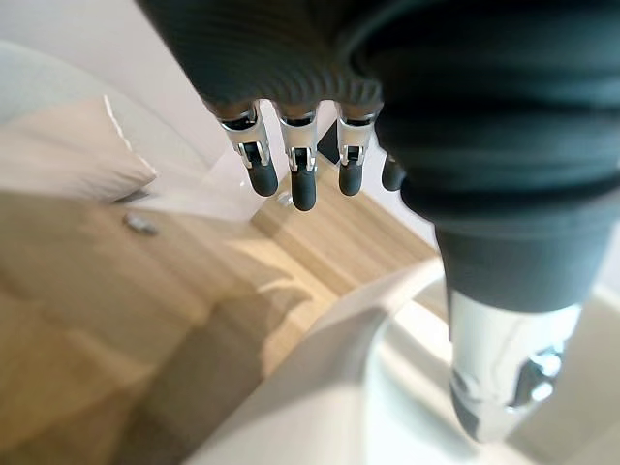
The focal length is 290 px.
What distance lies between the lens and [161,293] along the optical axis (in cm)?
10.2

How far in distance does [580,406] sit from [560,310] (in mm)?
176

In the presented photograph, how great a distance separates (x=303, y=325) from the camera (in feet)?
0.397

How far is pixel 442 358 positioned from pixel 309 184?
124mm

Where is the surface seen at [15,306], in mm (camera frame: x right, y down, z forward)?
(-78, 17, 74)

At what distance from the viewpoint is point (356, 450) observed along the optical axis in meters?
0.067

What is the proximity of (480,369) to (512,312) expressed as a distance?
2.9cm

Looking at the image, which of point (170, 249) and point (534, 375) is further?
point (170, 249)

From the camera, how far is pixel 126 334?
8.0 centimetres

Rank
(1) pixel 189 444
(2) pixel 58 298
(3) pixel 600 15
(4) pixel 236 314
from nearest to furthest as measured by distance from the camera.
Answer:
1. (3) pixel 600 15
2. (1) pixel 189 444
3. (2) pixel 58 298
4. (4) pixel 236 314

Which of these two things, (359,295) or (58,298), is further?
(359,295)

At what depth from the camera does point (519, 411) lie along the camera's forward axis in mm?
89

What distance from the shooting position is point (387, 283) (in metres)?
0.117

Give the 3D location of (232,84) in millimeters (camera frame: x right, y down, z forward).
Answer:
(-20, -37, 69)

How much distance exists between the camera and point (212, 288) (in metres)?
0.119

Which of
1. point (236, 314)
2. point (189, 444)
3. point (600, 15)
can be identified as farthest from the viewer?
point (236, 314)

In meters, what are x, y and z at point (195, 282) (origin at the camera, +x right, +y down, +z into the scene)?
(-0.050, 0.017, 0.119)

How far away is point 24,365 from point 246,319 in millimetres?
62

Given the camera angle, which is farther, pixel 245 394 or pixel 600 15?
pixel 245 394

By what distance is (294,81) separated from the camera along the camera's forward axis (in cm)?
6.5

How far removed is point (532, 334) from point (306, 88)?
76 mm

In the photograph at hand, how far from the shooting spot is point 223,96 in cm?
7.4

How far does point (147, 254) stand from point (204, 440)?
0.082m
